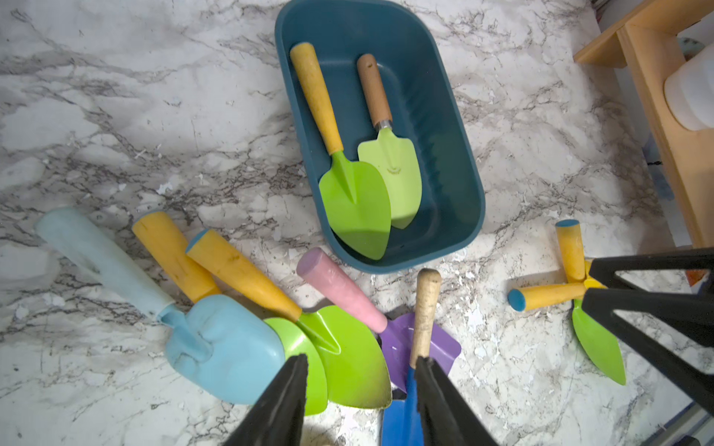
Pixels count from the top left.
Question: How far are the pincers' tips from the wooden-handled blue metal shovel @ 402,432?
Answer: 20.0 centimeters.

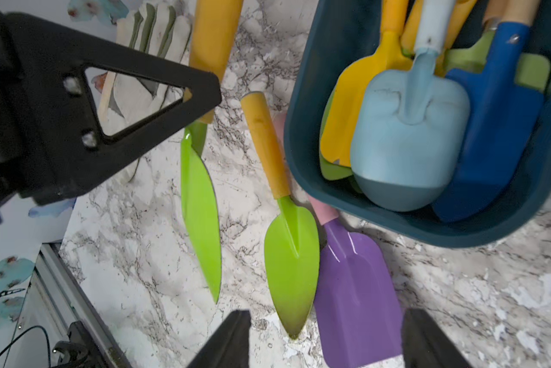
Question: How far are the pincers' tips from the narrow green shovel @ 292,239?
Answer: 17.9 centimeters.

